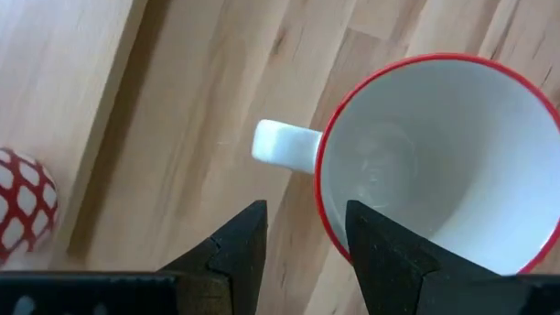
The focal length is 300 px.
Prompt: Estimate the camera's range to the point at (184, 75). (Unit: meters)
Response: 0.214 meters

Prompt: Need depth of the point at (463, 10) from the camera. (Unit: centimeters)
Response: 19.5 centimeters

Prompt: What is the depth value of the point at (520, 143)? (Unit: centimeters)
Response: 10.0 centimeters

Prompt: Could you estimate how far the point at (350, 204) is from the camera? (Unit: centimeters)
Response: 10.1 centimeters

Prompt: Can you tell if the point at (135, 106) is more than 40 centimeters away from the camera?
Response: nope

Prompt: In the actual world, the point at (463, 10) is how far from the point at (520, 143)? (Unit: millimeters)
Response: 138 millimeters

